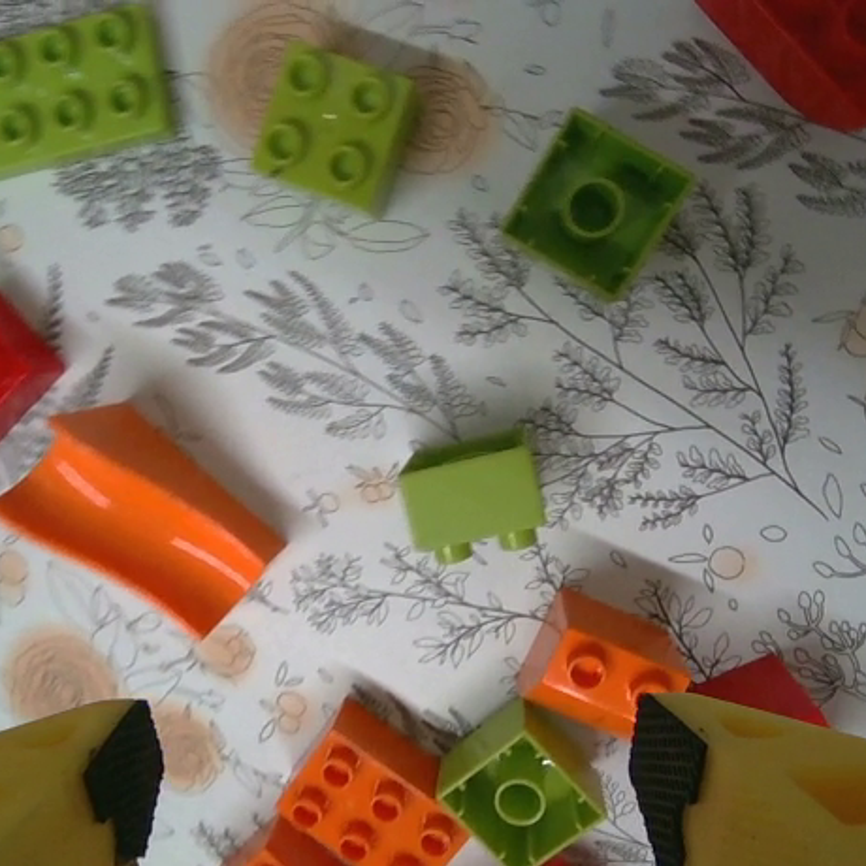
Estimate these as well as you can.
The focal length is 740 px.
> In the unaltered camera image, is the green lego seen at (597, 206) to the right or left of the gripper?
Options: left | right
right
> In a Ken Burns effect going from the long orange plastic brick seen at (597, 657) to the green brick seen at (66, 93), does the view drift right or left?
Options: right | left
left
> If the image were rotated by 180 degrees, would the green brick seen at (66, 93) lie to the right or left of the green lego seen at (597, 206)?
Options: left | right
right
